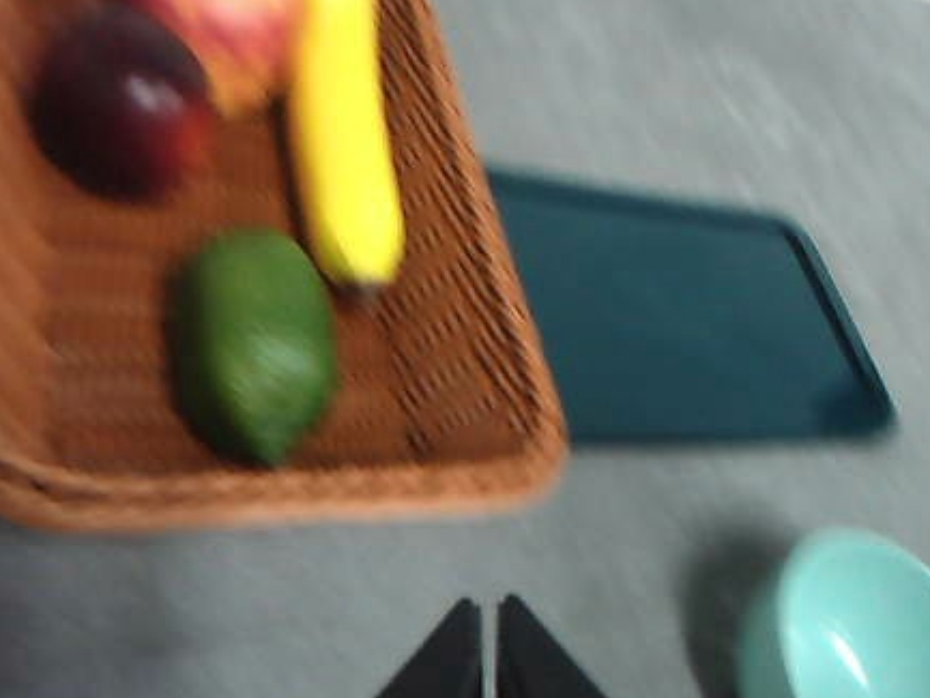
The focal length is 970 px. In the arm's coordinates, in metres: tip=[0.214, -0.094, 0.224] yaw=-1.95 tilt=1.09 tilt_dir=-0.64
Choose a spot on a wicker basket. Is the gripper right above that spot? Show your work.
Wicker basket: at (1, 306)
Where the gripper would land: below the image
Error right in the image ≈ -0.090 m
Error up in the image ≈ 0.145 m
Image right, in the arm's axes = (cos(yaw), sin(yaw)) = (cos(-1.95), sin(-1.95)) = (-0.370, -0.929)
Image up, in the arm's axes = (-sin(yaw), cos(yaw)) = (0.929, -0.370)
Move = error right * image right + error up * image up = -0.090 * (-0.370, -0.929) + 0.145 * (0.929, -0.370) = (0.168, 0.030) m
Target = tip + move = (0.214, -0.094) + (0.168, 0.030) = (0.382, -0.064) m
Distance to move = sqrt(0.168^2 + 0.030^2) = 0.171 m
Lined up (within 0.02 m)? 0.171 >= 0.02, so no
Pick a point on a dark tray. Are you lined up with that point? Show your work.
Dark tray: at (681, 310)
Where the gripper would land: below the image
Error right in the image ≈ 0.207 m
Error up in the image ≈ 0.306 m
Image right, in the arm's axes = (cos(yaw), sin(yaw)) = (cos(-1.95), sin(-1.95)) = (-0.370, -0.929)
Image up, in the arm's axes = (-sin(yaw), cos(yaw)) = (0.929, -0.370)
Move = error right * image right + error up * image up = 0.207 * (-0.370, -0.929) + 0.306 * (0.929, -0.370) = (0.208, -0.306) m
Target = tip + move = (0.214, -0.094) + (0.208, -0.306) = (0.422, -0.400) m
Distance to move = sqrt(0.208^2 + (-0.306)^2) = 0.370 m
Lined up (within 0.02 m)? 0.370 >= 0.02, so no
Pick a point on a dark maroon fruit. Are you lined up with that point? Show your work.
Dark maroon fruit: at (121, 97)
Where the gripper would land: below the image
Error right in the image ≈ -0.078 m
Error up in the image ≈ 0.233 m
Image right, in the arm's axes = (cos(yaw), sin(yaw)) = (cos(-1.95), sin(-1.95)) = (-0.370, -0.929)
Image up, in the arm's axes = (-sin(yaw), cos(yaw)) = (0.929, -0.370)
Move = error right * image right + error up * image up = -0.078 * (-0.370, -0.929) + 0.233 * (0.929, -0.370) = (0.245, -0.014) m
Target = tip + move = (0.214, -0.094) + (0.245, -0.014) = (0.459, -0.108) m
Distance to move = sqrt(0.245^2 + (-0.014)^2) = 0.245 m
Lined up (within 0.02 m)? 0.245 >= 0.02, so no
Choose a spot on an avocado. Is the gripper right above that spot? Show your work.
Avocado: at (254, 346)
Where the gripper would land: below the image
Error right in the image ≈ -0.017 m
Error up in the image ≈ 0.151 m
Image right, in the arm's axes = (cos(yaw), sin(yaw)) = (cos(-1.95), sin(-1.95)) = (-0.370, -0.929)
Image up, in the arm's axes = (-sin(yaw), cos(yaw)) = (0.929, -0.370)
Move = error right * image right + error up * image up = -0.017 * (-0.370, -0.929) + 0.151 * (0.929, -0.370) = (0.147, -0.040) m
Target = tip + move = (0.214, -0.094) + (0.147, -0.040) = (0.361, -0.134) m
Distance to move = sqrt(0.147^2 + (-0.040)^2) = 0.152 m
Lined up (within 0.02 m)? 0.152 >= 0.02, so no
